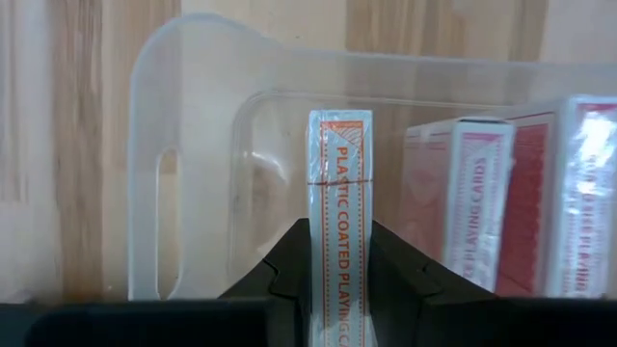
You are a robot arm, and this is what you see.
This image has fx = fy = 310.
Query: am i right that the playing-card pack near 339,208 is further from camera than the spot at pixel 51,145
[A] Yes
[B] No
Result: B
Query: What is the depth value of the spot at pixel 77,263?
[A] 12.3 centimetres
[B] 28.6 centimetres
[C] 18.8 centimetres
[D] 43.4 centimetres
Result: C
Query: How far away does the spot at pixel 438,195 sit from the point where this was shot?
[A] 25.2 centimetres
[B] 117.9 centimetres
[C] 11.7 centimetres
[D] 54.5 centimetres
Result: C
